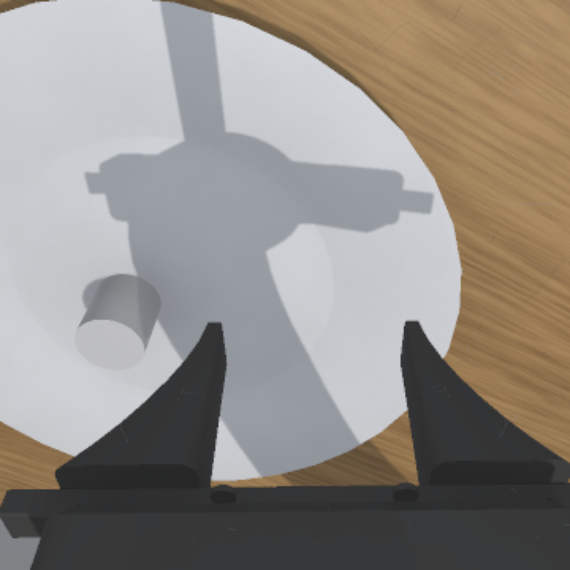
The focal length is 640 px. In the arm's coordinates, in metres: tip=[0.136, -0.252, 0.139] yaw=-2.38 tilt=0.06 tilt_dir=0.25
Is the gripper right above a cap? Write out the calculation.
Cap: at (119, 322)
Going straight down, the gripper lands at: (324, 169)
Error right in the image ≈ -0.081 m
Error up in the image ≈ -0.057 m
Image right, in the arm's axes = (cos(yaw), sin(yaw)) = (cos(-2.38), sin(-2.38)) = (-0.724, -0.690)
Image up, in the arm's axes = (-sin(yaw), cos(yaw)) = (0.690, -0.724)
Move = error right × image right + error up × image up = -0.081 × (-0.724, -0.690) + (-0.057) × (0.690, -0.724) = (0.019, 0.097) m
New position = tip + move = (0.136, -0.252) + (0.019, 0.097) = (0.155, -0.155) m
Distance to move = √(0.019² + 0.097²) = 0.099 m
Lined up (within 0.02 m)? 0.099 ≥ 0.02, so no
